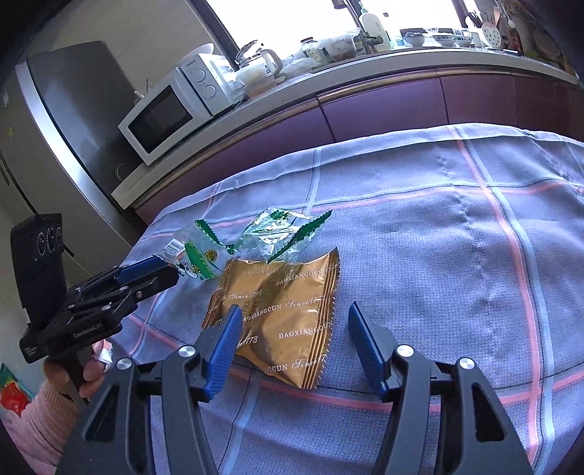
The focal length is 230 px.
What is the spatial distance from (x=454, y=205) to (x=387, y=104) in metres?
0.456

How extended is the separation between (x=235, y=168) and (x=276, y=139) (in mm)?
142

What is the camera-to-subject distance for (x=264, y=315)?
12.9cm

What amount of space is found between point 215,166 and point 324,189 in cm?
46.5

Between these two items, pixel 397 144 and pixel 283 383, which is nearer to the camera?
pixel 283 383

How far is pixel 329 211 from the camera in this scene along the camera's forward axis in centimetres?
18.1

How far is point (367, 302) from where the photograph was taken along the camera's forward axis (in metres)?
0.124

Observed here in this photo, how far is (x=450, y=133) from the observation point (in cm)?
17.0

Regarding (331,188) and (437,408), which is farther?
(331,188)

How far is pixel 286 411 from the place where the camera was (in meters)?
0.101

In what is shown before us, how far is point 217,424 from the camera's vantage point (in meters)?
0.107

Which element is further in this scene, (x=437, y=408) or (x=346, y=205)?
(x=346, y=205)

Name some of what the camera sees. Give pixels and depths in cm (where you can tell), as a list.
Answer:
- steel fridge (73, 110)
- white microwave (164, 117): 60.5 cm
- gold foil wrapper (285, 311): 12.7 cm
- crumpled green-and-clear wrapper (197, 263)

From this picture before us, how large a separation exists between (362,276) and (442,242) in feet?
0.193

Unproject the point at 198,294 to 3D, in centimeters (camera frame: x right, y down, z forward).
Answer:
(-9.1, 4.0, 19.8)

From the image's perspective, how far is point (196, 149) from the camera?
0.525 meters

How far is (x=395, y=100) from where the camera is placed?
41.6cm

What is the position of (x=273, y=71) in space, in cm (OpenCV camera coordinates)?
(-7.7, -69.8, 64.9)
